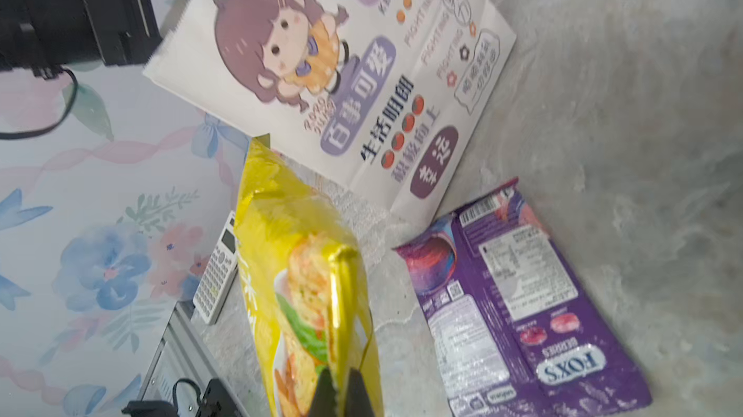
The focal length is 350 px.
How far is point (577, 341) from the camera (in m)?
0.246
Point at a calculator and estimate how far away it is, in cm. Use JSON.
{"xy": [217, 278], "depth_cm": 59.2}
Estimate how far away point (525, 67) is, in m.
0.350
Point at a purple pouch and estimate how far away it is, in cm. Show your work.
Location: (538, 368)
Endpoints: (439, 365), (583, 290)
Span in the image = sqrt((583 - 439)**2 + (365 - 290)**2) = 162 px
True span ~ 12.4 cm
Distance from the camera = focal length * true span / span in the image = 350 * 12.4 / 162 = 26.8 cm
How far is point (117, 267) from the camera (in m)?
0.605
